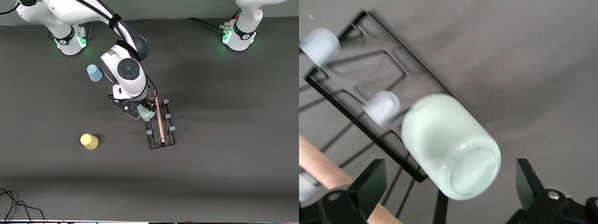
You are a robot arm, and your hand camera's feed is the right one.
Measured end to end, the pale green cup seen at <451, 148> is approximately 9.2 cm.
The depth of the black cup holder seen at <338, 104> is 31.7 cm.
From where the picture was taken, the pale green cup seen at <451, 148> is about 15.6 cm away.
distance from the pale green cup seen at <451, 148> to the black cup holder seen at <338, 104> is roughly 23.5 cm
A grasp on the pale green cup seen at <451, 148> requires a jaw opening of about 5.6 cm.
